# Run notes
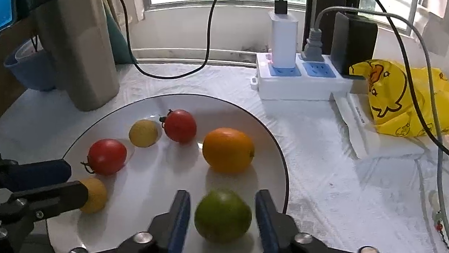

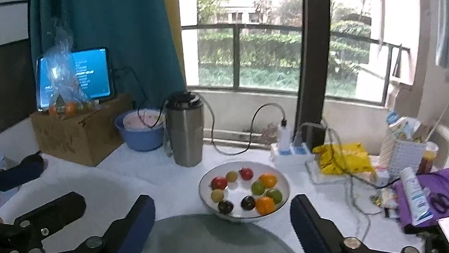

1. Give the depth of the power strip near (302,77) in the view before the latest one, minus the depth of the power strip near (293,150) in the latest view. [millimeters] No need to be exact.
-333 millimeters
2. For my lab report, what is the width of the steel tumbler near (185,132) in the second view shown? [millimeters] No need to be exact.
roughly 91 millimeters
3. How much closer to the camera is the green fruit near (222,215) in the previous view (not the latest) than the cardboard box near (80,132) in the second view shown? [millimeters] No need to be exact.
355 millimeters
